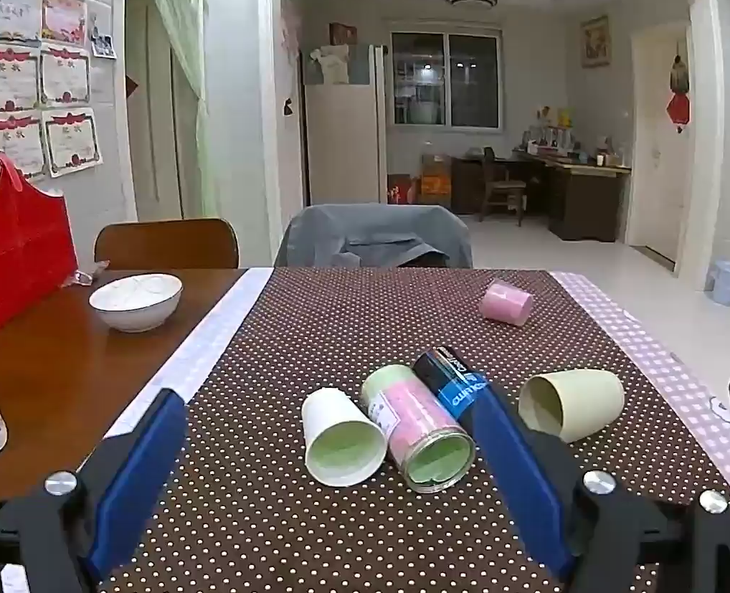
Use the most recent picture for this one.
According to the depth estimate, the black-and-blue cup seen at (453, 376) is 0.44m from the camera.
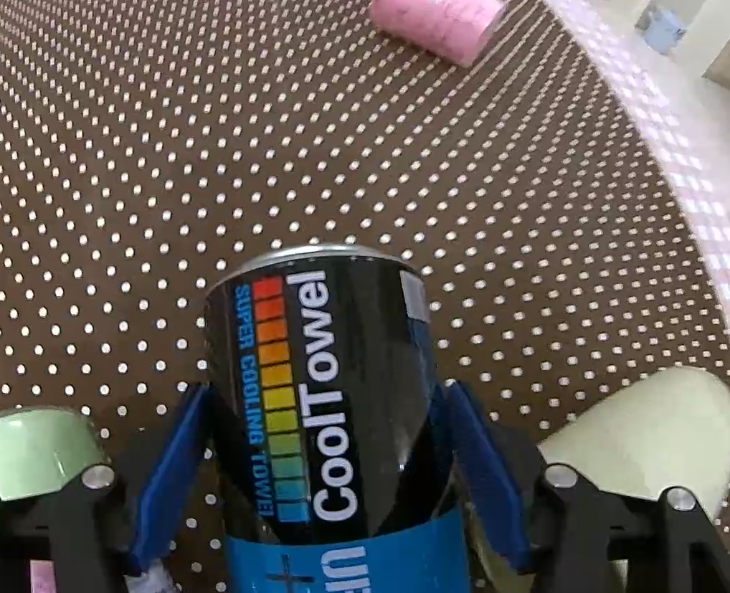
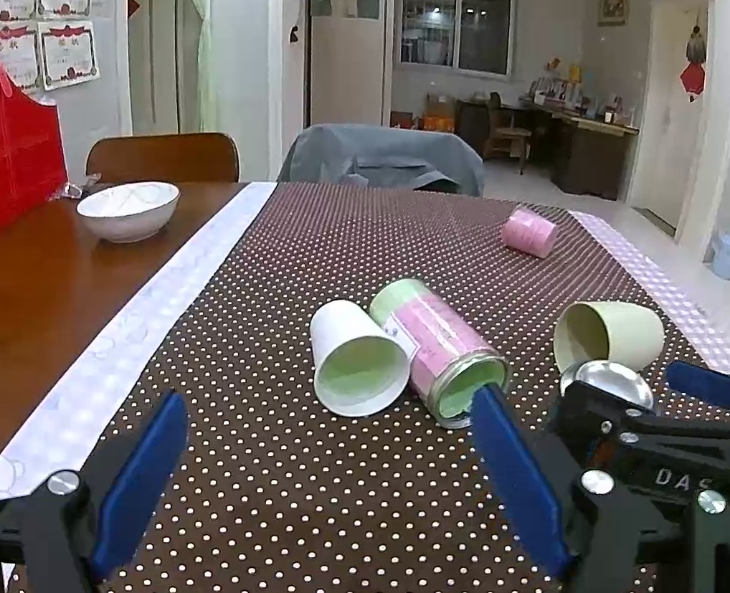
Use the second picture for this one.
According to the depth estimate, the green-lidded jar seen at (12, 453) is 0.08m from the camera.
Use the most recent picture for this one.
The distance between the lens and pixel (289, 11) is 2.30m.
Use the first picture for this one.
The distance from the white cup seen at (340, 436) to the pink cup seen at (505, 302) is 0.39m.
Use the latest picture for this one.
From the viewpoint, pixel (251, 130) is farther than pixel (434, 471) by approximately 2.02m.
